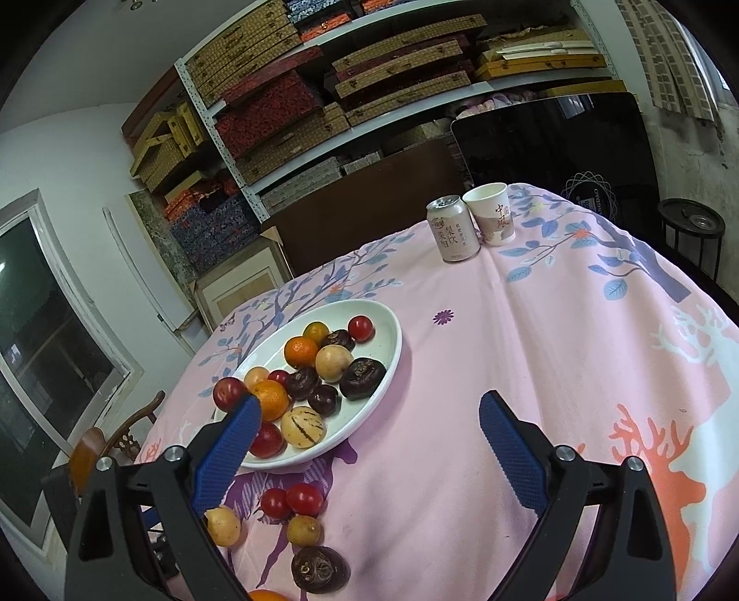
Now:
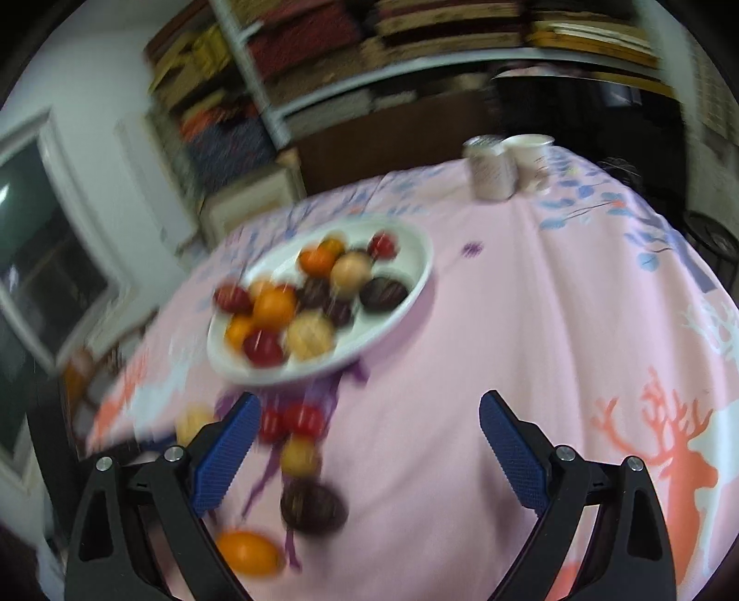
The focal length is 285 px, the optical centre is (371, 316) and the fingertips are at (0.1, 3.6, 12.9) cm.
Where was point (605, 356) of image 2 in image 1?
[572, 403]
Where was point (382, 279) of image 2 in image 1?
[361, 360]
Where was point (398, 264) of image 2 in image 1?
[375, 345]
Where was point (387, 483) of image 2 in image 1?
[381, 543]
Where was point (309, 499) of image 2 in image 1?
[314, 563]
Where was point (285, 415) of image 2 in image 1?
[288, 495]
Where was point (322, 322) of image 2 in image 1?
[310, 411]
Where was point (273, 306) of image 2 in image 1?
[268, 396]
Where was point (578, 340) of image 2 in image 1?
[545, 392]
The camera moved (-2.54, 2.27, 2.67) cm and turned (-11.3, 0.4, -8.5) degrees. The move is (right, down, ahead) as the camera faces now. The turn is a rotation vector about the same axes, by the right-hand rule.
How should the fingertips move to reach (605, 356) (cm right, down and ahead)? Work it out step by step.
Same point in image 1: (572, 403)
Lens distortion: too large to triangulate
Depth by eye ≈ 14.5 cm
Right of the camera ≈ 16.1 cm
Down from the camera ≈ 2.8 cm
From the fingertips = (right, down, depth) − fingertips = (16.1, 2.8, 14.5) − (0.1, 3.6, 12.9) = (16.0, -0.8, 1.6) cm
Between the fingers? no
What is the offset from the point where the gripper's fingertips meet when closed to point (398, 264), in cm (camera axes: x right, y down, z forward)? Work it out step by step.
Same point in image 1: (375, 345)
Lens distortion: small
Corrected for the turn = (375, 345) rotated by (11.3, -0.4, 8.5) degrees = (373, 289)
Parallax in x = 373 − 398 = -25 px
Pixels from centre = 373 − 371 = 2 px
Depth = (focal length × move right − pixels from centre × move ahead) ÷ parallax = (285 × (-2.54) − 2 × 2.67) ÷ (-25) = (-723.9 − 5.34) ÷ (-25) = -729.24 ÷ (-25) = 29.2 cm
Right of the camera = (x − centre x) × depth ÷ focal length = (398 − 371) × 29.2 ÷ 285 = 2.8 cm
Down from the camera = (y − centre y) × depth ÷ focal length = (264 − 316) × 29.2 ÷ 285 = -5.3 cm
From the fingertips = (right, down, depth) − fingertips = (2.8, -5.3, 29.2) − (0.1, 3.6, 12.9) = (2.7, -8.9, 16.3) cm
Between the fingers? no
